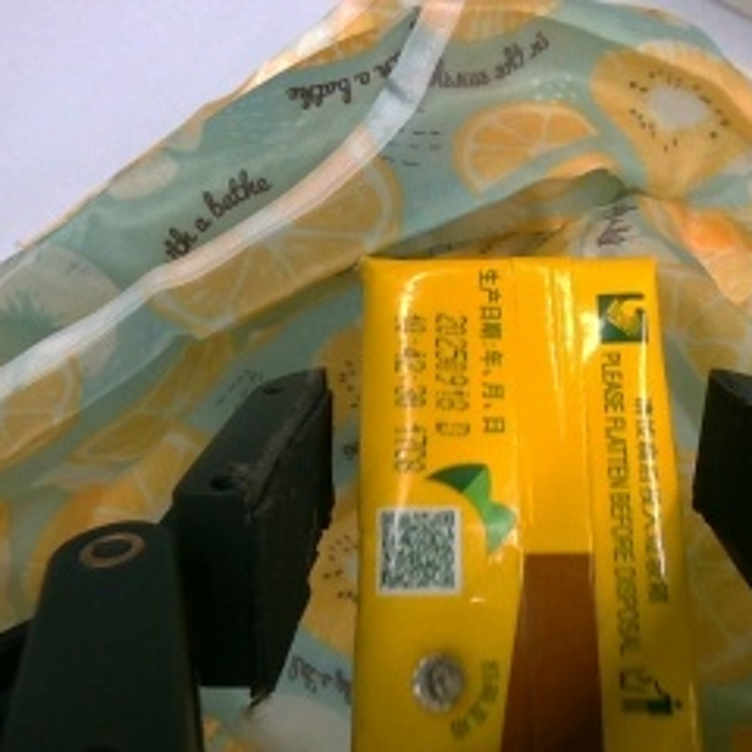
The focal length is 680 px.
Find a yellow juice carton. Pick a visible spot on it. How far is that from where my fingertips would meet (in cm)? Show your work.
Where the fingertips would meet: pixel (515, 421), depth ≈ 11.4 cm
Yellow juice carton: pixel (524, 643), depth ≈ 6.6 cm
Ahead = object depth - fingertip depth = 6.6 - 11.4 = -4.8 cm
Right of the fingertips ≈ -0.3 cm
Down from the fingertips ≈ 1.9 cm
Straight-line distance = √(ahead² + right² + down²) = √((-4.8)² + (-0.3)² + 1.9²) = 5.2 cm
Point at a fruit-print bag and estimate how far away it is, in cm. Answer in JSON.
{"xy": [534, 126], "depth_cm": 14.4}
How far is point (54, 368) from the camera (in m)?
0.13
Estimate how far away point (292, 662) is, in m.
0.17
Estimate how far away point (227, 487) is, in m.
0.07
